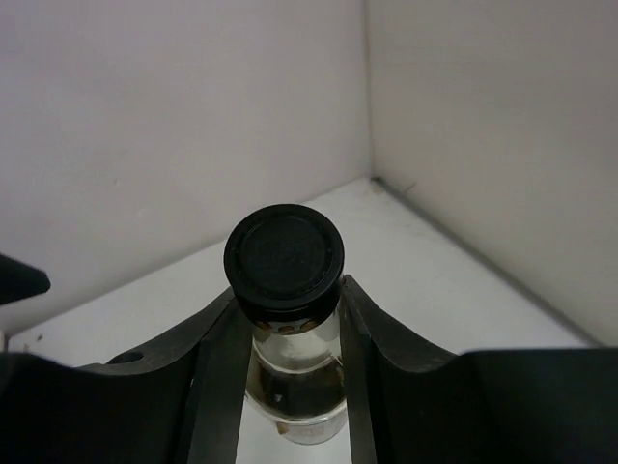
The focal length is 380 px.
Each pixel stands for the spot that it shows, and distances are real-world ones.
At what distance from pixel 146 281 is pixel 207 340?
2.080 ft

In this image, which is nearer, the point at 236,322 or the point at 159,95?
the point at 236,322

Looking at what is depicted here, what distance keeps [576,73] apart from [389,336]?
1.425ft

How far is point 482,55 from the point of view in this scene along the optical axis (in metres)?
0.468

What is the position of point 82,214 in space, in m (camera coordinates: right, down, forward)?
(-0.348, -0.032, 0.577)

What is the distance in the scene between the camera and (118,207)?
599mm

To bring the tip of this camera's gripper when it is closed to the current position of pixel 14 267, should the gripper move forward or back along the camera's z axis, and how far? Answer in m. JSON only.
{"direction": "forward", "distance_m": 0.083}

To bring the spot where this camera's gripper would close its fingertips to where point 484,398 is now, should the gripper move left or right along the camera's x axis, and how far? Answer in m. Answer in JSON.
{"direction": "right", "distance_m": 0.020}

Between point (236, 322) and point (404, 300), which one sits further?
point (404, 300)

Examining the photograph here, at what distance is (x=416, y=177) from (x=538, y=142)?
0.815 ft

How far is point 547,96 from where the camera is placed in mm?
421

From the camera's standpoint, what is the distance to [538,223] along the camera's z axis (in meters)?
0.502

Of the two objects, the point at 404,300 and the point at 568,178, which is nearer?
the point at 568,178

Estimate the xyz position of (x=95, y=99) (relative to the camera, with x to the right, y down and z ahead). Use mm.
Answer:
(-289, -182, 506)

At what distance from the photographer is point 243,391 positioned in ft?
0.383

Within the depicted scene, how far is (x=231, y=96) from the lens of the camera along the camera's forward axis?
593mm

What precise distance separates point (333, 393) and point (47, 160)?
1.795 ft

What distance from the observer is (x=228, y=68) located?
56.9 centimetres

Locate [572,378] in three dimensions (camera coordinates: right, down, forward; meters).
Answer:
(0.022, 0.012, 0.032)

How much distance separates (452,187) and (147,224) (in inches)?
20.00

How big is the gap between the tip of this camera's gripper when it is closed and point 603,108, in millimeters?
402

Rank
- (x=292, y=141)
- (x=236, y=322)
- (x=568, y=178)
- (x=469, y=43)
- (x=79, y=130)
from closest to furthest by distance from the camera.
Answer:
(x=236, y=322)
(x=568, y=178)
(x=469, y=43)
(x=79, y=130)
(x=292, y=141)

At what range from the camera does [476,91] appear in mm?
499

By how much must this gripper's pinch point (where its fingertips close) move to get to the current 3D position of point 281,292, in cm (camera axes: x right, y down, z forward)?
(-0.2, -0.5, -5.4)

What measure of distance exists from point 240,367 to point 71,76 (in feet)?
1.718

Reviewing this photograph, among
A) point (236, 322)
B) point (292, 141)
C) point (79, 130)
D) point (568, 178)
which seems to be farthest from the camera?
point (292, 141)

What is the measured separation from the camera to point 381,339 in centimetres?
8.4
